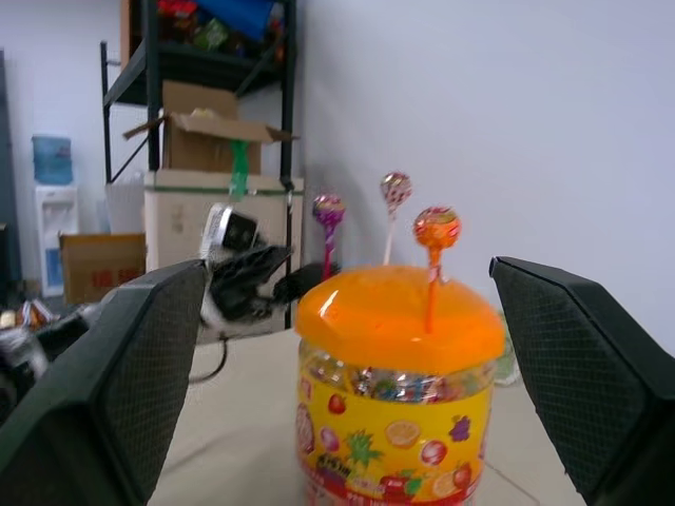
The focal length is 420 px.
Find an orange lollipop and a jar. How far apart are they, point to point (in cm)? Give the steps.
Orange lollipop: pixel (437, 224), depth ~ 23.8 cm
Jar: pixel (394, 392), depth ~ 25.1 cm
Gap across the image ~ 10.4 cm
Depth gap = 25.1 - 23.8 = 1.3 cm
Distance = sqrt(gap across the image**2 + depth gap**2) = sqrt(10.4**2 + 1.3**2) = 10.5 cm
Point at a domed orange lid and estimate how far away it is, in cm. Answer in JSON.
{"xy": [364, 315], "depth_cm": 26.2}
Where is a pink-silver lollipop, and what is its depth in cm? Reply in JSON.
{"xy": [329, 208], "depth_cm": 33.7}
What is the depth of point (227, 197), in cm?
106.6
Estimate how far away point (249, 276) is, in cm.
35.0
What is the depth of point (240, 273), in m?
0.350
